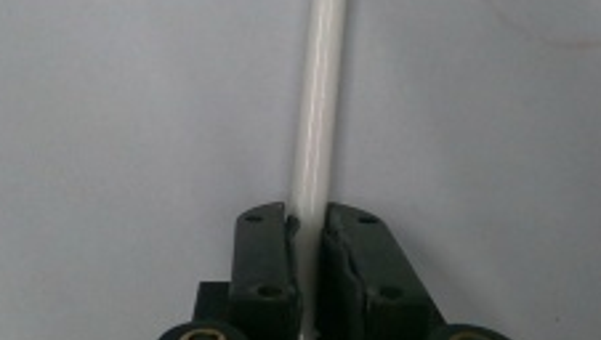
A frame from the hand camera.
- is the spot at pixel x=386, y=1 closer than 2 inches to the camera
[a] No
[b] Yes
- [a]
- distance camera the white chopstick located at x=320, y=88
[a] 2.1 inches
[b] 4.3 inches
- [b]
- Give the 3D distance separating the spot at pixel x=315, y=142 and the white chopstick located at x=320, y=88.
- 0.4 inches
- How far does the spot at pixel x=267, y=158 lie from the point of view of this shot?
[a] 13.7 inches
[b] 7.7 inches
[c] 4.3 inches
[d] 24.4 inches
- [c]
